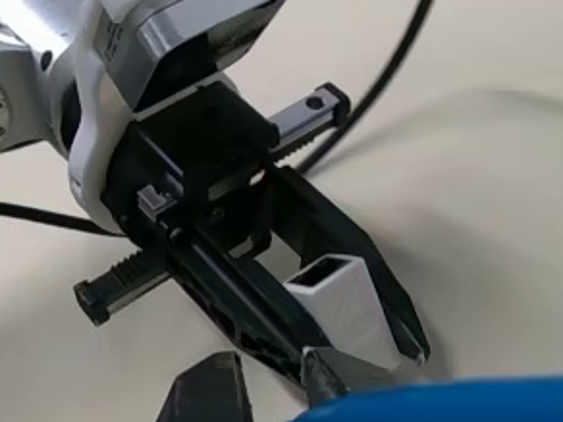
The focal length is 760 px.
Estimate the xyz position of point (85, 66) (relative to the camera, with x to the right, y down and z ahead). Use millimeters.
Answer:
(-52, -38, 204)

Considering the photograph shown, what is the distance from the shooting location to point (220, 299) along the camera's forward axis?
212 millimetres

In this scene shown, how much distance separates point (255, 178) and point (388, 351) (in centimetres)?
6.9

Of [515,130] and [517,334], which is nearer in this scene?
[517,334]

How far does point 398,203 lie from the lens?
0.287 m

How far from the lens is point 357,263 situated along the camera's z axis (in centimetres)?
20.8

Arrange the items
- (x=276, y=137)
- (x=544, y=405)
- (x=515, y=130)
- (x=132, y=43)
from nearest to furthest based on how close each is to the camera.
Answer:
1. (x=544, y=405)
2. (x=132, y=43)
3. (x=276, y=137)
4. (x=515, y=130)

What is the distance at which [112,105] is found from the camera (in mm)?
207

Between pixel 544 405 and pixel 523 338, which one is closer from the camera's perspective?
pixel 544 405

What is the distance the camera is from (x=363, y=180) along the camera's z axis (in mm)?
306

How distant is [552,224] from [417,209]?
4.9 cm

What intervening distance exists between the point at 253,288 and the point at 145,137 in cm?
5.2

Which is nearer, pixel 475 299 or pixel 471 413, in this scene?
pixel 471 413

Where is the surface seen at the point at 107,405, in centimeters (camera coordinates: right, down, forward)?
(-6.4, 7.1, 26.8)

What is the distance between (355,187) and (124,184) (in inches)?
4.29

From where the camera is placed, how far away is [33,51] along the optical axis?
257 mm

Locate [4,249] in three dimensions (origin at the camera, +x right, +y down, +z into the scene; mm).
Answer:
(-148, 20, 395)

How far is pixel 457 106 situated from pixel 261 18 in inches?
5.48

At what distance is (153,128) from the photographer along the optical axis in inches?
8.53

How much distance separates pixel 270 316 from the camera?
0.200 meters

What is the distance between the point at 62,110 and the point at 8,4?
4.2 centimetres

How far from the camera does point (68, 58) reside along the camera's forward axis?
0.248 m

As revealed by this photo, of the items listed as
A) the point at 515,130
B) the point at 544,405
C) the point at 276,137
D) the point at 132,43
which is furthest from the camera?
the point at 515,130
